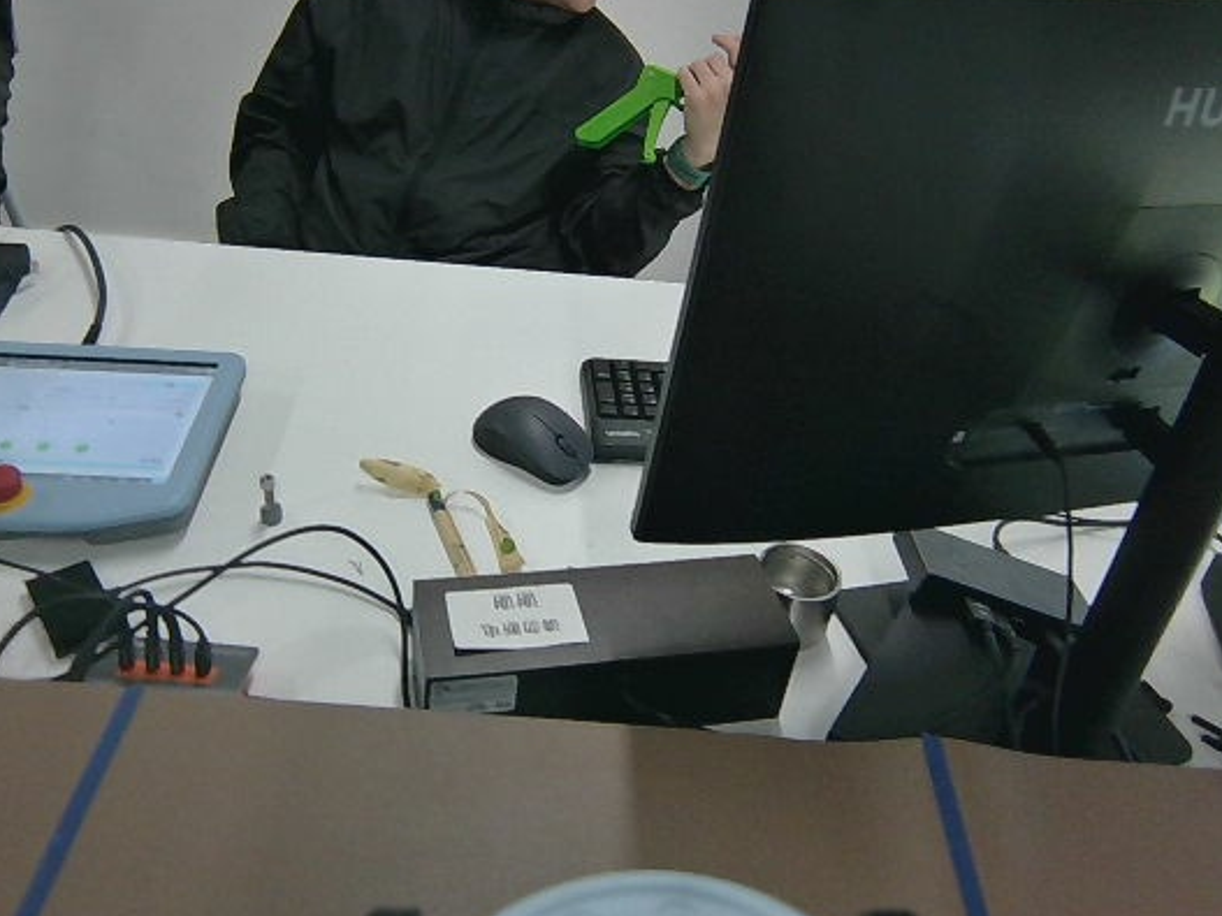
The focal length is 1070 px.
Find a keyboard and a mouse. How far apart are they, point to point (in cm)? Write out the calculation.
Keyboard: at (620, 388), depth ~ 94.9 cm
Mouse: at (532, 434), depth ~ 86.6 cm
Gap in the image plane ~ 8.5 cm
Depth gap = 94.9 - 86.6 = 8.3 cm
Distance = sqrt(gap in the image plane**2 + depth gap**2) = sqrt(8.5**2 + 8.3**2) = 11.9 cm
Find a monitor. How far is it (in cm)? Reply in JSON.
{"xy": [995, 202], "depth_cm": 50.6}
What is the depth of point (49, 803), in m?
0.47
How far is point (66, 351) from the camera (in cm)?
90.2
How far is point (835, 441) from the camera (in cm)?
58.2
